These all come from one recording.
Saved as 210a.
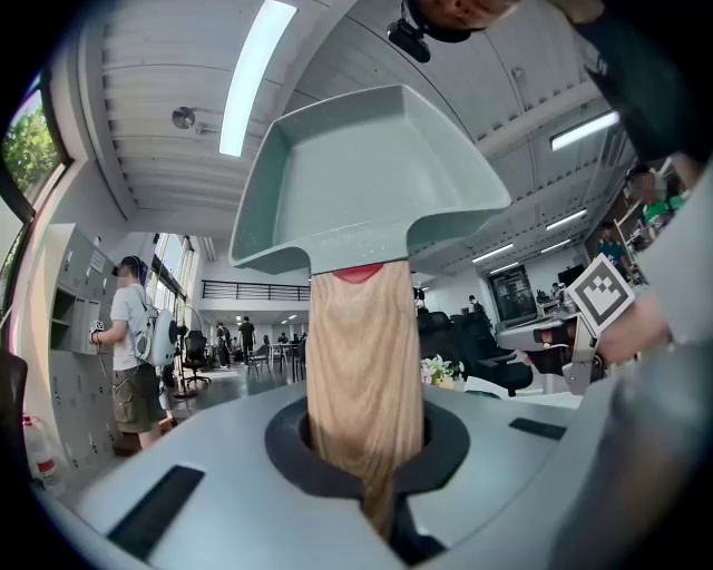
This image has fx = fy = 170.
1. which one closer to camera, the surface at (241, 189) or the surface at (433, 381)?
The surface at (433, 381)
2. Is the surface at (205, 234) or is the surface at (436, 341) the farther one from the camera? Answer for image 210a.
The surface at (205, 234)
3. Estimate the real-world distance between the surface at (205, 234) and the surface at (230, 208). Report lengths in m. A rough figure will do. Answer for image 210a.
About 0.5 m
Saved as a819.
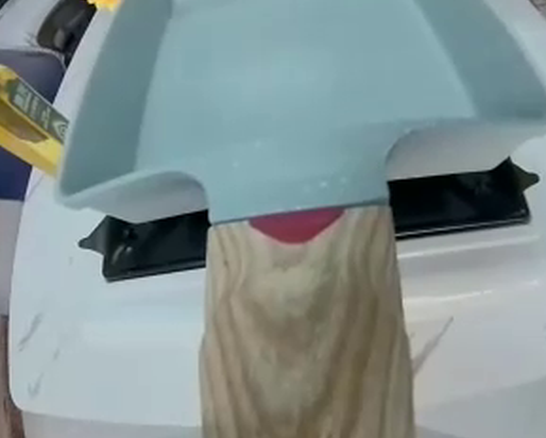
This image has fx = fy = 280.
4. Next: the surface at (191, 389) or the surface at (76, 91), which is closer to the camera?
The surface at (191, 389)
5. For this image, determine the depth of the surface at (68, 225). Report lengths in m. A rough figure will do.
About 0.3 m
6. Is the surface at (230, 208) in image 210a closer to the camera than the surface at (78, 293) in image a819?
No
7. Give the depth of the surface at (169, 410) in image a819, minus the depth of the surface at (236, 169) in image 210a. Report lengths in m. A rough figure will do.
-1.2 m
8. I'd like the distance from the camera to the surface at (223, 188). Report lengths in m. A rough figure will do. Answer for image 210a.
About 1.6 m
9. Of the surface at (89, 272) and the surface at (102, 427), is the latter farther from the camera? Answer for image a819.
No
